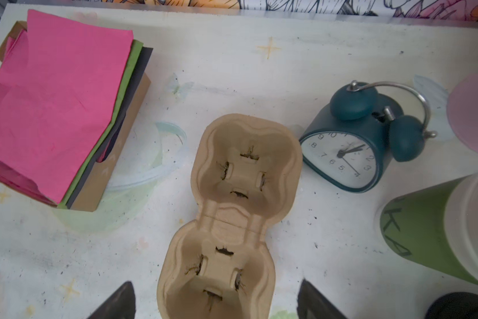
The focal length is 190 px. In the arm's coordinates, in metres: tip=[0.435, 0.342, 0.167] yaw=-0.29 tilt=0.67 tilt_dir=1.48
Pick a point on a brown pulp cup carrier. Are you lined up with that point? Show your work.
Brown pulp cup carrier: pixel (232, 232)
Where the gripper would land if lowered straight down: (231, 251)
Offset right in the image ≈ 0.004 m
Offset up in the image ≈ 0.021 m
Image right, in the arm's axes = (cos(yaw), sin(yaw)) = (cos(-0.29), sin(-0.29)) = (0.958, -0.286)
Image up, in the arm's axes = (-sin(yaw), cos(yaw)) = (0.286, 0.958)
Move = offset right × image right + offset up × image up = 0.004 × (0.958, -0.286) + 0.021 × (0.286, 0.958) = (0.010, 0.019) m
New position = tip + move = (0.435, 0.342) + (0.010, 0.019) = (0.445, 0.361) m
Length of the move = √(0.010² + 0.019²) = 0.021 m
Lined up (within 0.02 m)? 0.021 ≥ 0.02, so no
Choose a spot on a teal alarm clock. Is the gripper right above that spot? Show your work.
Teal alarm clock: pixel (357, 149)
Where the gripper would land if lowered straight down: (231, 251)
Offset right in the image ≈ 0.124 m
Offset up in the image ≈ 0.093 m
Image right, in the arm's axes = (cos(yaw), sin(yaw)) = (cos(-0.29), sin(-0.29)) = (0.958, -0.286)
Image up, in the arm's axes = (-sin(yaw), cos(yaw)) = (0.286, 0.958)
Move = offset right × image right + offset up × image up = 0.124 × (0.958, -0.286) + 0.093 × (0.286, 0.958) = (0.145, 0.054) m
New position = tip + move = (0.435, 0.342) + (0.145, 0.054) = (0.580, 0.396) m
Length of the move = √(0.145² + 0.054²) = 0.155 m
Lined up (within 0.02 m)? 0.155 ≥ 0.02, so no
